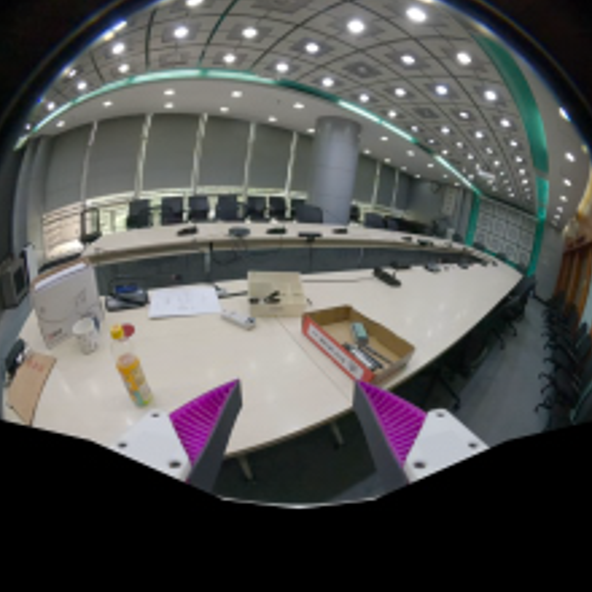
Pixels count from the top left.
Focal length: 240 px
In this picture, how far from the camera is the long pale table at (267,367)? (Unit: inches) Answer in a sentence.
The range from the camera to the long pale table at (267,367) is 25.6 inches.
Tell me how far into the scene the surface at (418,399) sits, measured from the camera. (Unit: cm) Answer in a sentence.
From the viewpoint of this photo, the surface at (418,399) is 157.3 centimetres away.
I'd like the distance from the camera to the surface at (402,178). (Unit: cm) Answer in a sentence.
The camera is separated from the surface at (402,178) by 895.7 centimetres.
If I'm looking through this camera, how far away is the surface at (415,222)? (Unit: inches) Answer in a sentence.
The distance from the camera to the surface at (415,222) is 345.1 inches.
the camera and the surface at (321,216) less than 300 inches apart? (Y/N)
Y
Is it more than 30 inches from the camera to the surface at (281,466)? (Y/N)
Y
